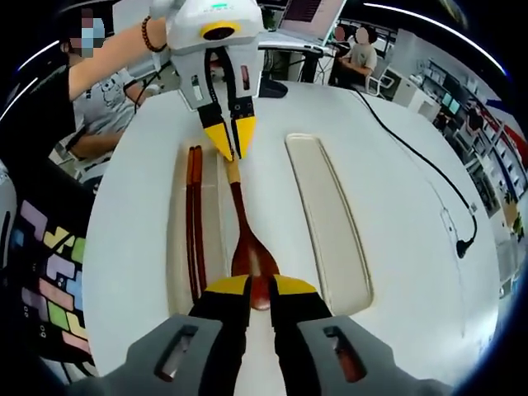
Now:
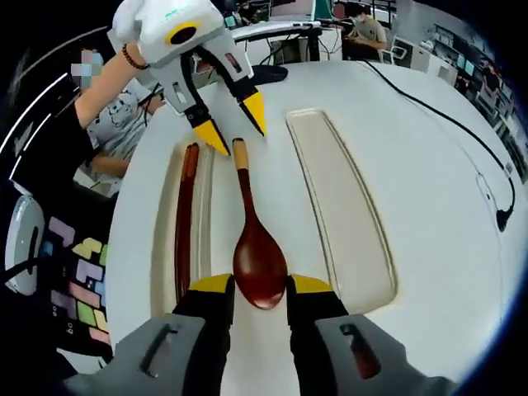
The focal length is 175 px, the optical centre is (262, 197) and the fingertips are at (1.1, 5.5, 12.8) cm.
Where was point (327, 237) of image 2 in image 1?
[320, 252]
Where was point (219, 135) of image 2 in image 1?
[228, 142]
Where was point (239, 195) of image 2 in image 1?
[233, 206]
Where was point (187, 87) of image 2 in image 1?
[206, 83]
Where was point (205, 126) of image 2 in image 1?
[217, 129]
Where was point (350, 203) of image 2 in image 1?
[338, 225]
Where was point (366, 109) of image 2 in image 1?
[355, 142]
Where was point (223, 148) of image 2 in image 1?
[230, 156]
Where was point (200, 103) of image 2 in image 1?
[216, 104]
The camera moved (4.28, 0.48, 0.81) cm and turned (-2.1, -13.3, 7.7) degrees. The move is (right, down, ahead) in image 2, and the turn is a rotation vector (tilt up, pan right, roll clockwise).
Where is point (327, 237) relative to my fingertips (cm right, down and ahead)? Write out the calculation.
In image 1: (320, 252)
Lens distortion: small
Corrected for the turn = (320, 252) rotated by (2.1, 13.3, -7.7) degrees = (376, 239)
Parallax in x = 376 − 327 = 49 px
Pixels from centre = 376 − 262 = 114 px
Depth = (focal length × move right − pixels from centre × move ahead) / parallax = (175 × 4.28 − 114 × 0.81) / 49 = (749 − 92.34) / 49 = 656.66 / 49 = 13.4 cm
Right of the camera ≈ 5.4 cm
Down from the camera ≈ 3.3 cm
Offset = (right, down, depth) − fingertips = (5.4, 3.3, 13.4) − (1.1, 5.5, 12.8) = (4.3, -2.2, 0.6) cm
If I closed now, would that point be between the fingertips? no
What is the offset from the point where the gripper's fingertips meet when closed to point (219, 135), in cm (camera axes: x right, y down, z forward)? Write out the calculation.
In image 1: (228, 142)
Lens distortion: small
Corrected for the turn = (228, 142) rotated by (2.1, 13.3, -7.7) degrees = (261, 138)
Parallax in x = 261 − 219 = 42 px
Pixels from centre = 261 − 262 = -1 px
Depth = (focal length × move right − pixels from centre × move ahead) / parallax = (175 × 4.28 − (-1) × 0.81) / 42 = (749 − (-0.81)) / 42 = 749.81 / 42 = 17.9 cm
Right of the camera ≈ -4.6 cm
Down from the camera ≈ -6.8 cm
Offset = (right, down, depth) − fingertips = (-4.6, -6.8, 17.9) − (1.1, 5.5, 12.8) = (-5.7, -12.3, 5.1) cm
If I closed now, would that point be between the fingertips? no
